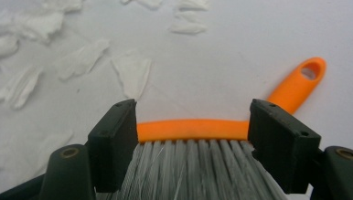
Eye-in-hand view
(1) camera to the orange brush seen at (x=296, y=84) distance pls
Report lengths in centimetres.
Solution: 17.3 cm
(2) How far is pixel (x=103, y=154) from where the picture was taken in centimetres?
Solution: 6.7 cm
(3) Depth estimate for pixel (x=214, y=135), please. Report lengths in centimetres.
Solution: 14.1 cm
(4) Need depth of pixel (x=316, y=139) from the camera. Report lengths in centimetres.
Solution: 6.5 cm
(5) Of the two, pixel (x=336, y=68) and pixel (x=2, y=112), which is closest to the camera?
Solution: pixel (x=2, y=112)
